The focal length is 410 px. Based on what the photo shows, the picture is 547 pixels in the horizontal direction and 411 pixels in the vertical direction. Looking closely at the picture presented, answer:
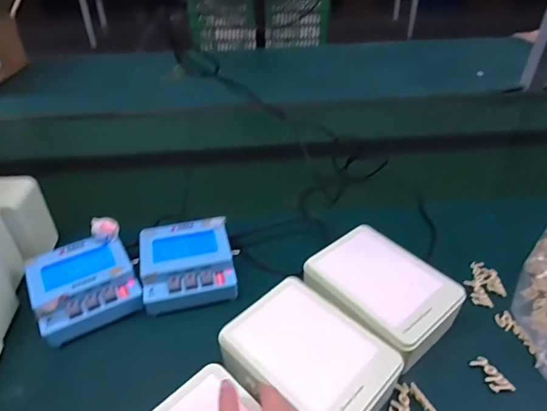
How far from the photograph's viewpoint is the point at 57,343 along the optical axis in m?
0.419

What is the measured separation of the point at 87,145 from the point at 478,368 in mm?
927

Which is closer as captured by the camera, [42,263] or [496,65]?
[42,263]

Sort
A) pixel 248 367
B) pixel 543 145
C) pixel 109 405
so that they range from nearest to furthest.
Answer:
1. pixel 248 367
2. pixel 109 405
3. pixel 543 145

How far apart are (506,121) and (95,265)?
1099mm

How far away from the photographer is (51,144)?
0.949 meters

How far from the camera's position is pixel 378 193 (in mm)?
653

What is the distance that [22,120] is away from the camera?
2.999 ft

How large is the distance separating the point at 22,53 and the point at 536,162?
1.303m

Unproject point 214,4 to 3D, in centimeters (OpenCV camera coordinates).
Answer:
(-25.6, -87.5, 178.6)

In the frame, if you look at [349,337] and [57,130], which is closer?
[349,337]

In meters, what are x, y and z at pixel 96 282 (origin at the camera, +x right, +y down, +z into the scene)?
(-0.186, 0.081, 0.432)

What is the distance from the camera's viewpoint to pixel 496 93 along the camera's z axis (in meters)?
1.090

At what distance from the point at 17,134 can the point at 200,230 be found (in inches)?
25.78

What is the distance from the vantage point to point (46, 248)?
50.2 centimetres

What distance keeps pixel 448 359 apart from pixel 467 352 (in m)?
0.020

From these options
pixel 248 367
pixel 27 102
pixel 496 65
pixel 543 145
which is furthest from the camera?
pixel 496 65

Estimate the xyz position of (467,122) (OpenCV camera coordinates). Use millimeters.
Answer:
(547, -234, 1155)

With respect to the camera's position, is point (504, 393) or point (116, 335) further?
point (116, 335)

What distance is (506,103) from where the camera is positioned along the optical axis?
3.564 ft

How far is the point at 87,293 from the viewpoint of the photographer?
1.414 ft

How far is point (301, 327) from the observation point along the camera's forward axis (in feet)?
1.251

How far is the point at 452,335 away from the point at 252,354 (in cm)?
21.7
